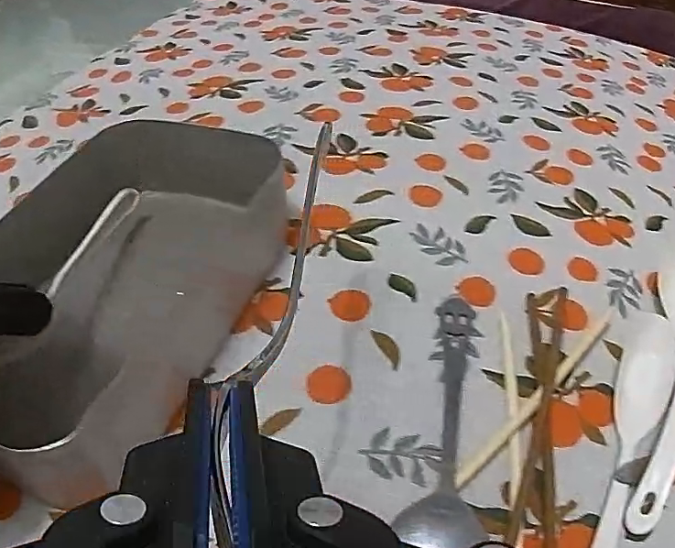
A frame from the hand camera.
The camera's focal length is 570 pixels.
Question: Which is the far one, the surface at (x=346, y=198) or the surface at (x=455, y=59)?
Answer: the surface at (x=455, y=59)

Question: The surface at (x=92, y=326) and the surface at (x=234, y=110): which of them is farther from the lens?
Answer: the surface at (x=234, y=110)

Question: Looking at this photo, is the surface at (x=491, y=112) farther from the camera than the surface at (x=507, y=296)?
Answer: yes

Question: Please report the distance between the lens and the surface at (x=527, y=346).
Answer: 26.6 centimetres

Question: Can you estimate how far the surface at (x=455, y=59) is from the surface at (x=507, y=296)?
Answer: 30.7 centimetres

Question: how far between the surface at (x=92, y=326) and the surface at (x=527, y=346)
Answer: 21.8 centimetres

